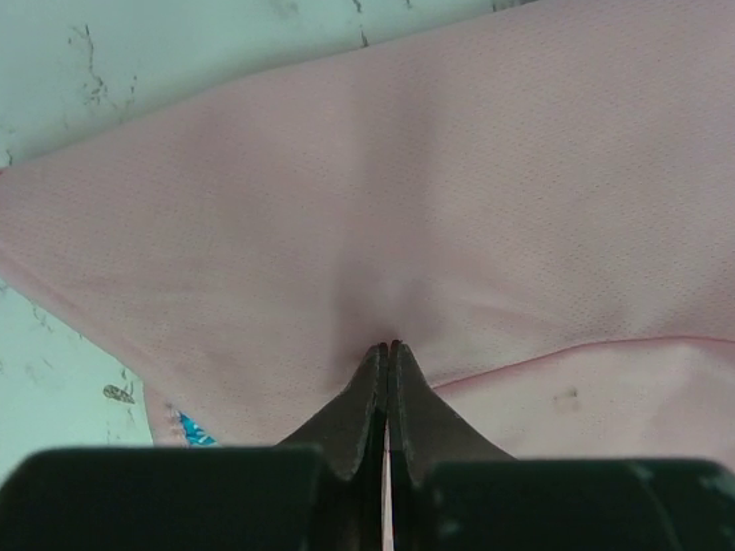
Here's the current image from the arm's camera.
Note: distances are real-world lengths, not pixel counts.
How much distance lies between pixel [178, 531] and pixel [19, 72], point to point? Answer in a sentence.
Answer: distance from pixel [178, 531] to pixel [19, 72] is roughly 15.0 centimetres
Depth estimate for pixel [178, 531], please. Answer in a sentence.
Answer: Pixel [178, 531] appears at a camera distance of 3.1 centimetres.
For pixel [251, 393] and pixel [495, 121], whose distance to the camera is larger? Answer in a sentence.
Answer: Ranking pixel [251, 393] and pixel [495, 121] by depth, the farther comes out as pixel [251, 393].
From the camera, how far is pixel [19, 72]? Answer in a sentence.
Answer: Pixel [19, 72] sits 13.9 centimetres from the camera.
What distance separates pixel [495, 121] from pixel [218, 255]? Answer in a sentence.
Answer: The direct distance between pixel [495, 121] and pixel [218, 255] works out to 8.0 centimetres.
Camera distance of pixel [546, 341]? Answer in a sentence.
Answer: Pixel [546, 341] is at a depth of 14.7 centimetres.
